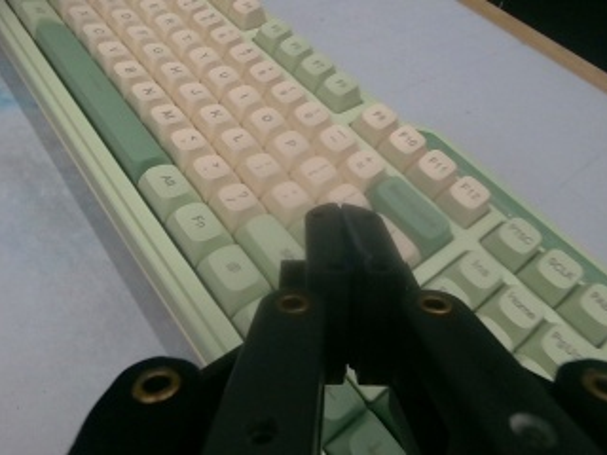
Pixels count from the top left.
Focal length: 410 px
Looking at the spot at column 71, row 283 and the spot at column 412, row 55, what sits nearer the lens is the spot at column 71, row 283.
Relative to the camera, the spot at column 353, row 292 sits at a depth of 0.08m.
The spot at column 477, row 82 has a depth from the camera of 0.32m.
